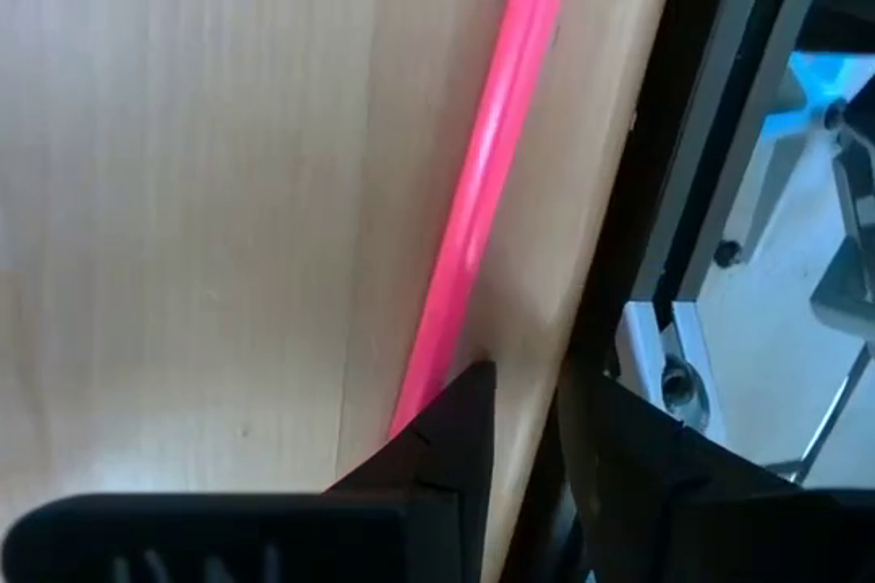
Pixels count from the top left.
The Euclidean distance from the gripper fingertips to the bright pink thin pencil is 4 centimeters.
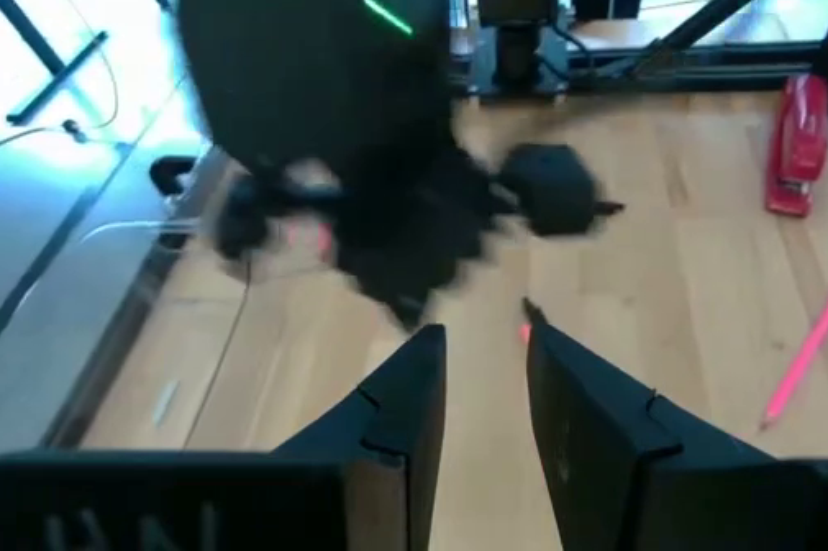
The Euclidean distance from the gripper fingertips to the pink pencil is 44 centimeters.
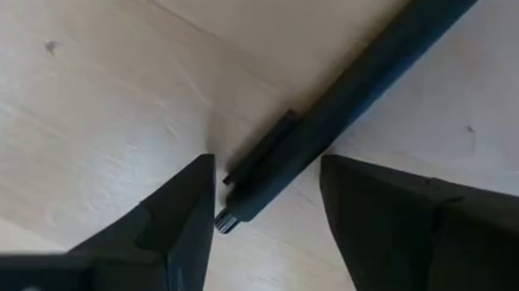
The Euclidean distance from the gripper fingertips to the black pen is 5 centimeters.
